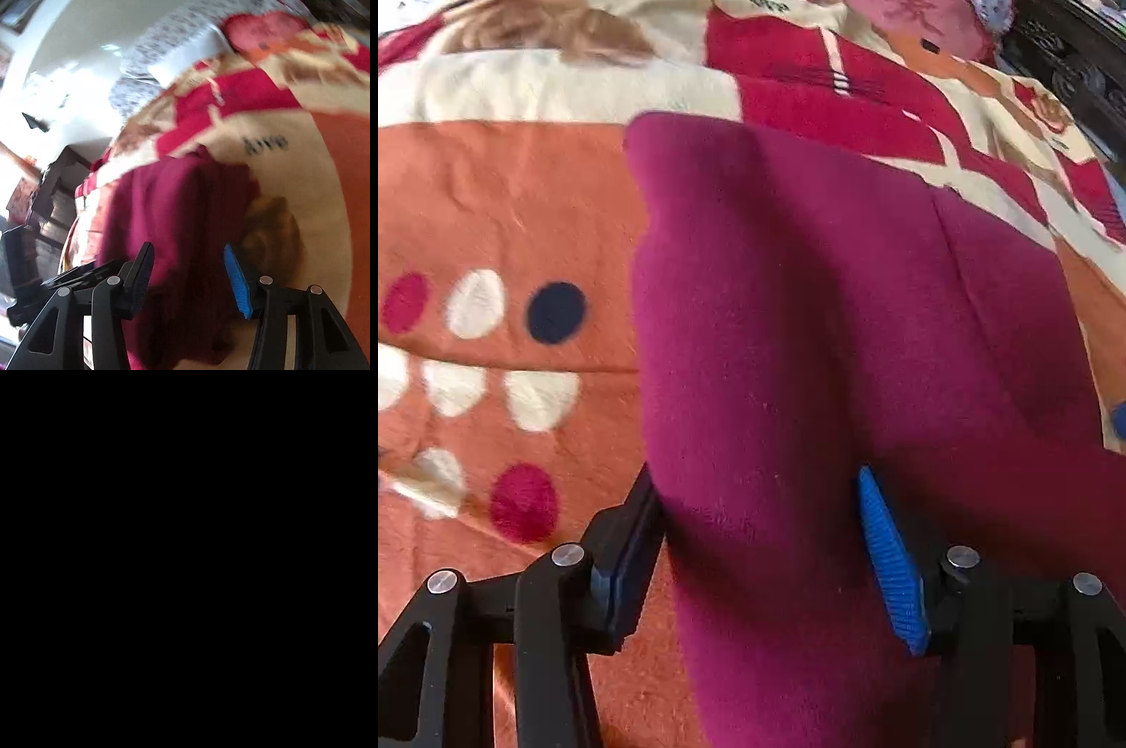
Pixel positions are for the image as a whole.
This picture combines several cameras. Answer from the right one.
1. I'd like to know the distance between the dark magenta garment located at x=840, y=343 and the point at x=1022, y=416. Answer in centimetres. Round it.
approx. 7 cm
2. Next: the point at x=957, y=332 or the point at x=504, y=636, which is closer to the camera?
the point at x=504, y=636
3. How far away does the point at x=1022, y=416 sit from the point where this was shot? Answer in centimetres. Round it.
approx. 13 cm
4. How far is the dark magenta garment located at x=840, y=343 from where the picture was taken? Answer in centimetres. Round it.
approx. 13 cm
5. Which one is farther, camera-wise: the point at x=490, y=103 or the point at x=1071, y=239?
the point at x=1071, y=239
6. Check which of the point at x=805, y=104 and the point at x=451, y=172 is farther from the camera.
the point at x=805, y=104
